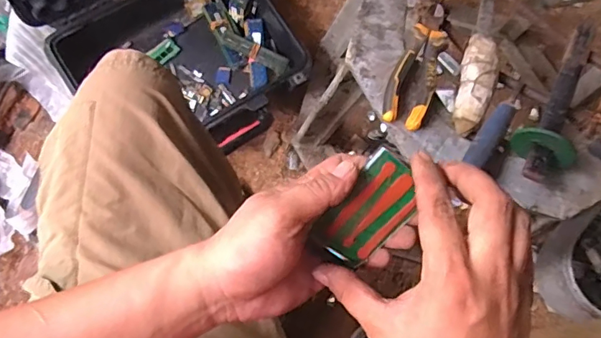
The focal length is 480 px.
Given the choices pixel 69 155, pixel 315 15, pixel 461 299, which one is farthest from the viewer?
pixel 315 15

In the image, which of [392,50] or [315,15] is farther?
[315,15]

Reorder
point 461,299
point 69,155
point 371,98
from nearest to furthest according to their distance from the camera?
point 461,299 → point 69,155 → point 371,98

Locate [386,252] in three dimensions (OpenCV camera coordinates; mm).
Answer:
(59, 57, 330)

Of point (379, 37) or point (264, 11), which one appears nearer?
point (379, 37)

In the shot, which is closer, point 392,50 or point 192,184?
point 192,184

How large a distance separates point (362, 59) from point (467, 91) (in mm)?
123

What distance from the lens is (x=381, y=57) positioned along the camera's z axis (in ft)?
1.833

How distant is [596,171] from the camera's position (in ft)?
1.749

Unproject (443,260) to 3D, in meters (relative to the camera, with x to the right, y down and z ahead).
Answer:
(0.076, 0.049, 0.257)

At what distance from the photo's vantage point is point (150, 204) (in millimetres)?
426

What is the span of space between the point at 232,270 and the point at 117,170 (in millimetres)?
198

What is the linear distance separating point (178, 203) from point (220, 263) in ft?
0.568

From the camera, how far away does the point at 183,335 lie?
0.974 ft

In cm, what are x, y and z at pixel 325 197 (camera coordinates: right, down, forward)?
(1.4, 1.7, 28.4)

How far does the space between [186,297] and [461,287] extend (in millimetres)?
155

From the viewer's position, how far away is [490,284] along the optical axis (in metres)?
0.257

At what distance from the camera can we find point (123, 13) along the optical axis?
33.14 inches

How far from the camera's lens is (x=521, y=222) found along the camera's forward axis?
0.267 m

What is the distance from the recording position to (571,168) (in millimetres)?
533

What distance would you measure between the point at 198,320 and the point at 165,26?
0.738 meters

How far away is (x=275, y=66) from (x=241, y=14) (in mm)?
114

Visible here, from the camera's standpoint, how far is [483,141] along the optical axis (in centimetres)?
51.7
